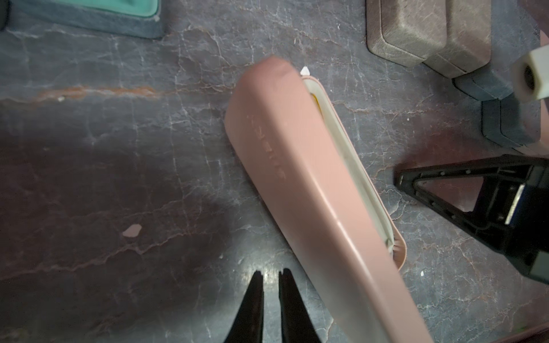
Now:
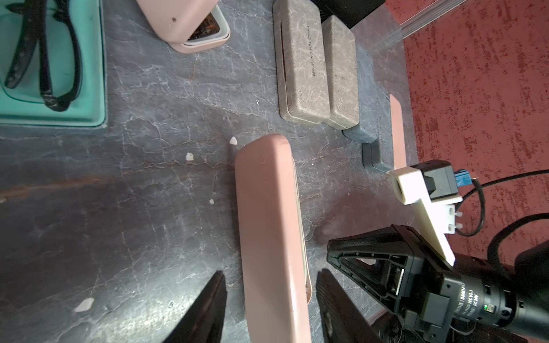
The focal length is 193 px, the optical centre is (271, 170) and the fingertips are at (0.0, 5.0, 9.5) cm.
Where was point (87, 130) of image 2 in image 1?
[138, 22]
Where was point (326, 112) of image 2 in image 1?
[440, 37]
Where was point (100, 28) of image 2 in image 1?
out of view
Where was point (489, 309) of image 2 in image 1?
out of view
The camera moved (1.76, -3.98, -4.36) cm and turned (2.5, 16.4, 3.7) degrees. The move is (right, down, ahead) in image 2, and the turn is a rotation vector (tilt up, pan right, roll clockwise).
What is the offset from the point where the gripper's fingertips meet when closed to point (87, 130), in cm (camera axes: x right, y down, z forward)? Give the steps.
Match in image 1: (138, 22)
Lens distortion: small
Corrected for the turn = (138, 22) rotated by (-2.5, -16.4, -3.7) degrees = (28, 5)
Disparity in y = 5 - 130 = -125 px
Pixels from centre = 5 - 170 = -165 px
Depth = (focal length · move down - pixels from centre · move ahead) / disparity = (193 · (-3.98) - (-165) · (-4.36)) / (-125) = (-768.14 - 719.4) / (-125) = -1487.54 / (-125) = 11.9 cm
Right of the camera ≈ -11.4 cm
Down from the camera ≈ -2.3 cm
From the fingertips = (right, down, depth) - fingertips = (-11.4, -2.3, 11.9) - (0.0, 5.0, 9.5) = (-11.4, -7.3, 2.4) cm
Between the fingers? no
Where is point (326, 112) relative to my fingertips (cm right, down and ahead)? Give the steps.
Match in image 1: (440, 37)
Lens distortion: small
Corrected for the turn = (440, 37) rotated by (-2.5, -16.4, -3.7) degrees = (351, 62)
Disparity in y = 62 - 112 = -50 px
Pixels from centre = 62 - 170 = -108 px
Depth = (focal length · move down - pixels from centre · move ahead) / disparity = (193 · (-3.98) - (-108) · (-4.36)) / (-50) = (-768.14 - 470.88) / (-50) = -1239.02 / (-50) = 24.8 cm
Right of the camera ≈ 7.0 cm
Down from the camera ≈ -7.0 cm
From the fingertips = (right, down, depth) - fingertips = (7.0, -7.0, 24.8) - (0.0, 5.0, 9.5) = (7.0, -12.0, 15.3) cm
Between the fingers? no
